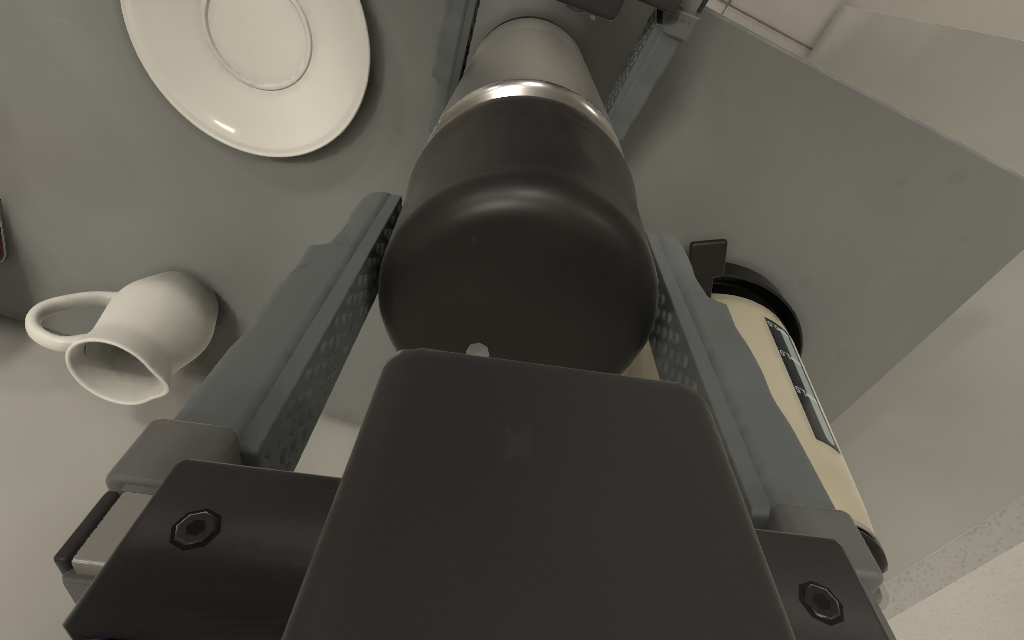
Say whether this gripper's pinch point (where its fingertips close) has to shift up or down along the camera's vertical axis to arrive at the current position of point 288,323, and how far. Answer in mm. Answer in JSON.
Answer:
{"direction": "down", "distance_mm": 26}

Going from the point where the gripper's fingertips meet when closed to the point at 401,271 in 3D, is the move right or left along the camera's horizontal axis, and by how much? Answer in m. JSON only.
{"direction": "left", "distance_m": 0.028}

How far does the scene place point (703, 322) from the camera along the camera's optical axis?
0.403 ft

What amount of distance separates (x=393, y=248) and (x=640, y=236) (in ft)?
0.18

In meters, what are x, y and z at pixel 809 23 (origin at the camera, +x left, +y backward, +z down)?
(-0.577, -1.043, -0.575)

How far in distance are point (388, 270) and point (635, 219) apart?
0.06 meters

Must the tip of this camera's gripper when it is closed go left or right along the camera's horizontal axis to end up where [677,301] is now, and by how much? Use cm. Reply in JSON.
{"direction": "right", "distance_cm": 3.7}

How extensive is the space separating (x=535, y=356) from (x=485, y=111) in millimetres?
73

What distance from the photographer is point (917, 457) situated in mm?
590

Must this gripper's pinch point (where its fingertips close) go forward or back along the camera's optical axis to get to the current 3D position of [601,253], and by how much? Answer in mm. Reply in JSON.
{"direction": "back", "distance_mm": 50}

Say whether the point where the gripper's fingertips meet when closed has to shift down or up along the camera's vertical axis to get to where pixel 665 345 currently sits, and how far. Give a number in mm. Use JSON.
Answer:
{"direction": "down", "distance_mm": 32}

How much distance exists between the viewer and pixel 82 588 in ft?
0.20

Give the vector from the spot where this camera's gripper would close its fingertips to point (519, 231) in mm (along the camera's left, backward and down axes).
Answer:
(1, 53, 7)

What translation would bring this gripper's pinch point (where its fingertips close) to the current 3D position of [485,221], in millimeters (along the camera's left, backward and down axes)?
(8, 54, 5)

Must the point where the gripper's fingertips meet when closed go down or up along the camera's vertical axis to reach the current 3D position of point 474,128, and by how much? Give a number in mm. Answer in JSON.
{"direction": "up", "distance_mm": 26}

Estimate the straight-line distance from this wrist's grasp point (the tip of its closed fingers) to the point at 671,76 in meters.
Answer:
0.25

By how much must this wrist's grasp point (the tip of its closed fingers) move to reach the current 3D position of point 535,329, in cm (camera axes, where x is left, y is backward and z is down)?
(-0.3, 3.9, 2.8)

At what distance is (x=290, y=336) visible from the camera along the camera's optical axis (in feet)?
0.32

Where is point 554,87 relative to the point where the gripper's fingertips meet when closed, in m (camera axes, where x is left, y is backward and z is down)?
(-0.011, -0.012, -0.052)

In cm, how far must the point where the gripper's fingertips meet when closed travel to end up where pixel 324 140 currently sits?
25.5
